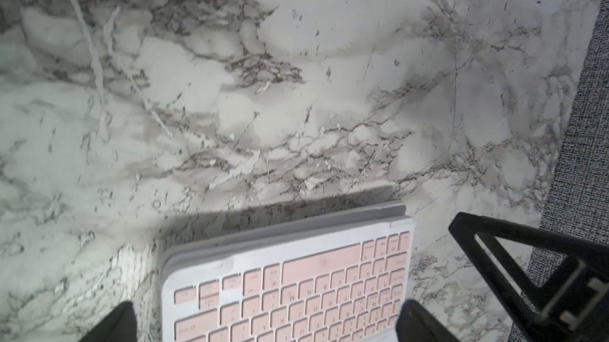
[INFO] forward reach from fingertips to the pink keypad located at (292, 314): 4 in
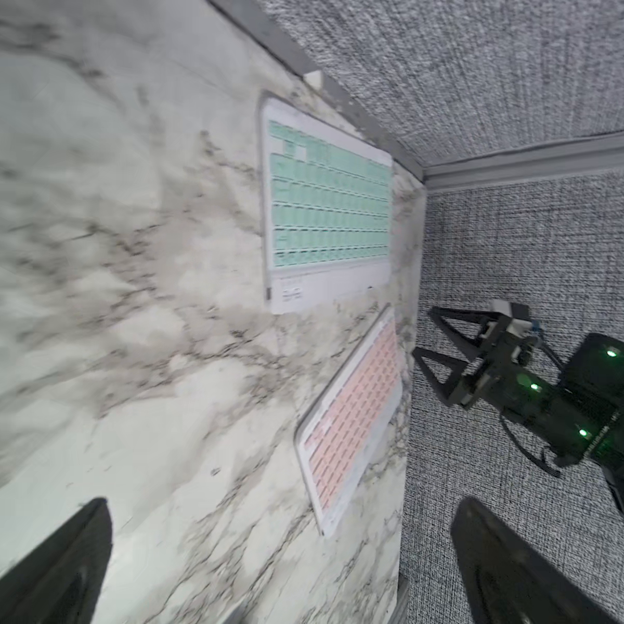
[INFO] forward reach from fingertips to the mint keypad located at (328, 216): 11 in
